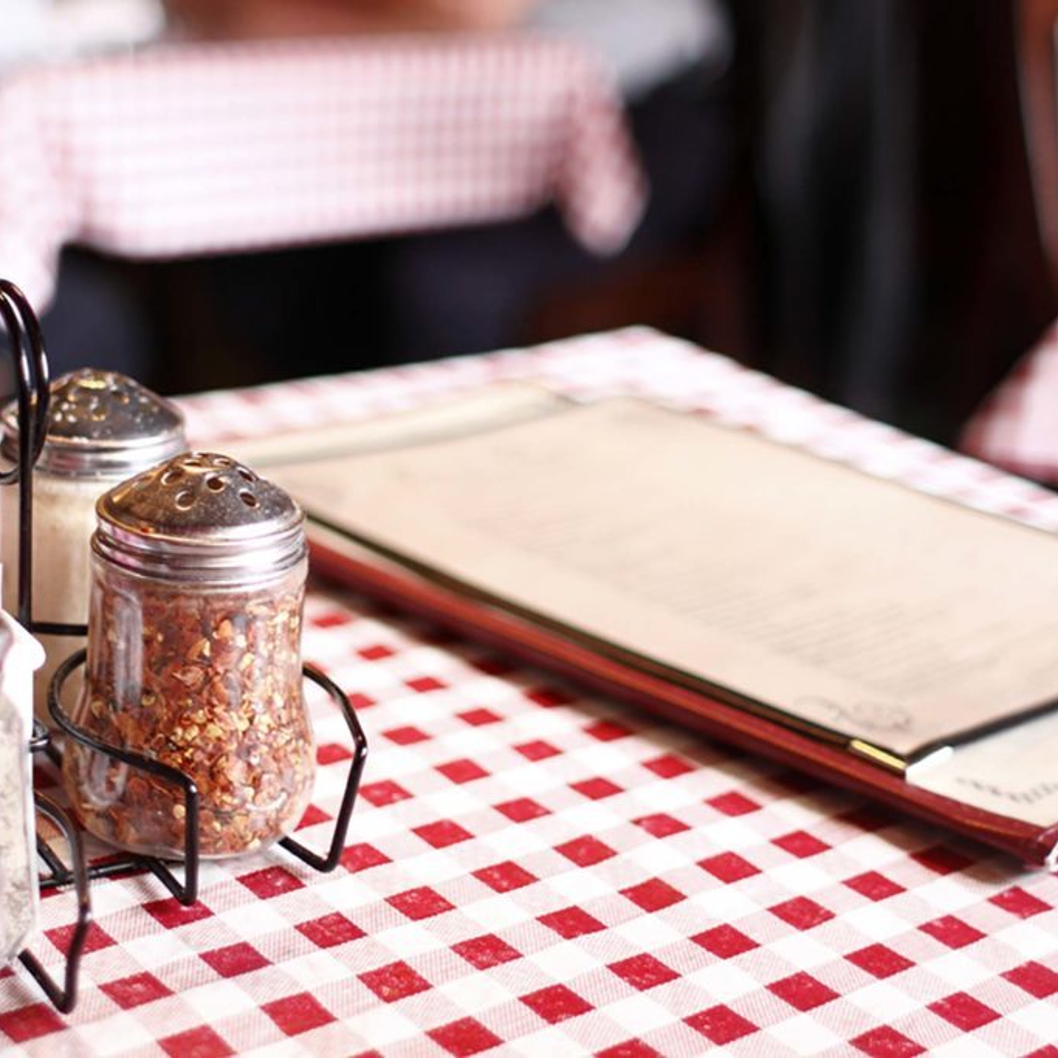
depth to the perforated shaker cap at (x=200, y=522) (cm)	87.2
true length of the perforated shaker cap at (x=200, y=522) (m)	0.066
